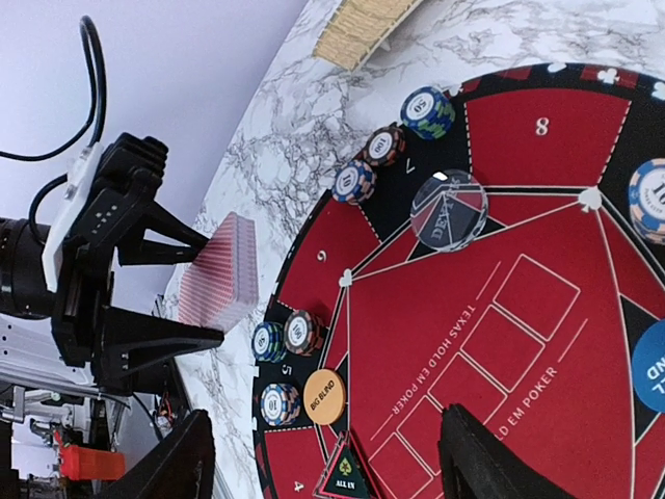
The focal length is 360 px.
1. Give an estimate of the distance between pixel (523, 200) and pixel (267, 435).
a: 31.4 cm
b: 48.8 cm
a
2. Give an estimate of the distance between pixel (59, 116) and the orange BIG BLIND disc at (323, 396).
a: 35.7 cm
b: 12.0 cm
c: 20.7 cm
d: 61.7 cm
d
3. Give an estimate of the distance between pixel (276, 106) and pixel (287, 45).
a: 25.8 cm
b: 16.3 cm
b
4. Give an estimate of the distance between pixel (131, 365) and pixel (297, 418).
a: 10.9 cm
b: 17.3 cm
b
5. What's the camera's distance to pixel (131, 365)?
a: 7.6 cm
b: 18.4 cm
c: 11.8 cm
b
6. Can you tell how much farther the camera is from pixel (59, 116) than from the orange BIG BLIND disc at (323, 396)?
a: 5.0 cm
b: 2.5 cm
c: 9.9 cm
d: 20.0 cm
d
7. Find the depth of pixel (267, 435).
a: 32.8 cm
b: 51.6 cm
a
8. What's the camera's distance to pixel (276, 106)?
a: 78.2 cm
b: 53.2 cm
b
